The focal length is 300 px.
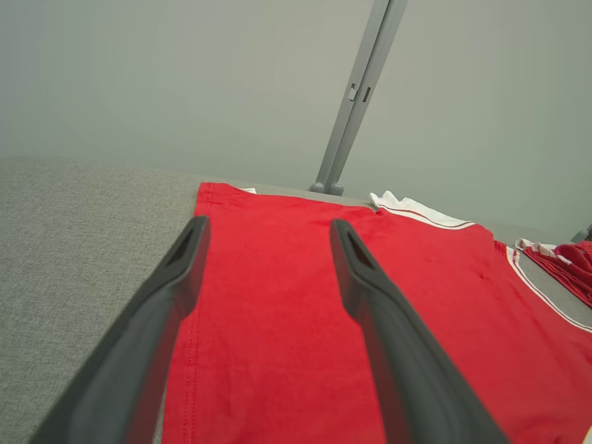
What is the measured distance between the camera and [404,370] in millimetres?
65

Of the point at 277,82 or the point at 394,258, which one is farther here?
the point at 277,82

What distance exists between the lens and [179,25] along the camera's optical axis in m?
0.53

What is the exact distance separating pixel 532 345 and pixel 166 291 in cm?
33.3

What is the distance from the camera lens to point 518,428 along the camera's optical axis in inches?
8.31

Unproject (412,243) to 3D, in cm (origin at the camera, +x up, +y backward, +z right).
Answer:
(-2.5, -37.7, 13.7)

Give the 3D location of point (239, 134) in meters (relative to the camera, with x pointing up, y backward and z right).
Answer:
(0.199, -0.668, -0.127)

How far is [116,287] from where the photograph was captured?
0.696ft

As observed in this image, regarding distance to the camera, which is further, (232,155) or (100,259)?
(232,155)

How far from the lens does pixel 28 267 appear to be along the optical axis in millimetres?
204

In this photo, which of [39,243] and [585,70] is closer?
[39,243]

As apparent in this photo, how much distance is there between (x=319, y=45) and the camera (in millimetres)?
608

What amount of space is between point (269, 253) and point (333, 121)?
0.51 m

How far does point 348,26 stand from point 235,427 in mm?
684

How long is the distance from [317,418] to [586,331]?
1.007ft

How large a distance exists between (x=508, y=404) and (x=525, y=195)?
887mm

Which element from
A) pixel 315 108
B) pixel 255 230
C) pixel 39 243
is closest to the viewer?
pixel 39 243

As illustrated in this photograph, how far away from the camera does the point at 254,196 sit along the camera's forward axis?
0.37 m

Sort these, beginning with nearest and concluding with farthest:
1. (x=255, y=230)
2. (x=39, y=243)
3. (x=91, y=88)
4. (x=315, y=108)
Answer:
(x=39, y=243) → (x=255, y=230) → (x=91, y=88) → (x=315, y=108)

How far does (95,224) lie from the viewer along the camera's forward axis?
26.0cm

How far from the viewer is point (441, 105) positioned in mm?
739

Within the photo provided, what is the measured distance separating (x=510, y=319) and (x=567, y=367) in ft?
0.17

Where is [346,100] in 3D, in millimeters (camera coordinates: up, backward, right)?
(276, -691, 114)
